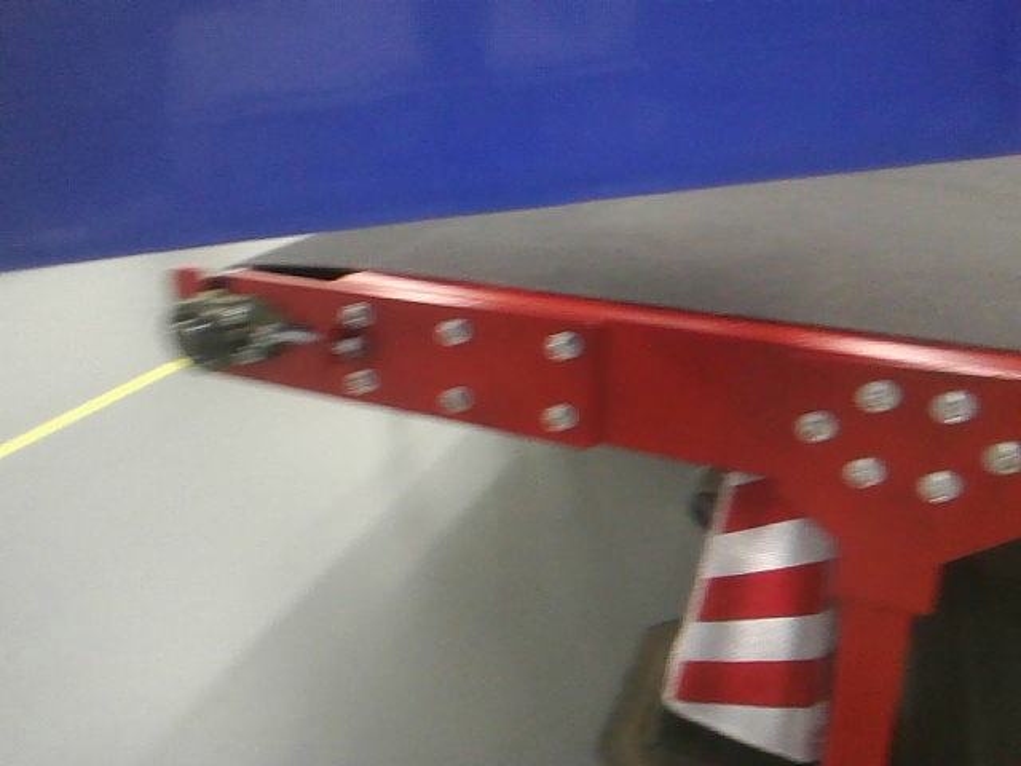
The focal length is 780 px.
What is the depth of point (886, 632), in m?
0.53
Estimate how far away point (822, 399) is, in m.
0.49
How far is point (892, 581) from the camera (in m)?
0.51
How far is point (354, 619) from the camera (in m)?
1.37
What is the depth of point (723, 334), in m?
0.51
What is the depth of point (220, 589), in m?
1.46
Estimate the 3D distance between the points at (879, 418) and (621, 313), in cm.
17.5
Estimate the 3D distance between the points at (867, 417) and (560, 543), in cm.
113.1
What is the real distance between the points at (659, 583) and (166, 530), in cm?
101.3
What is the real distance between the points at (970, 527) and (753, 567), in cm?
52.0
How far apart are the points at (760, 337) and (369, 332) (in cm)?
29.5
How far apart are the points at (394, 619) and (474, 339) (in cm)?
92.5
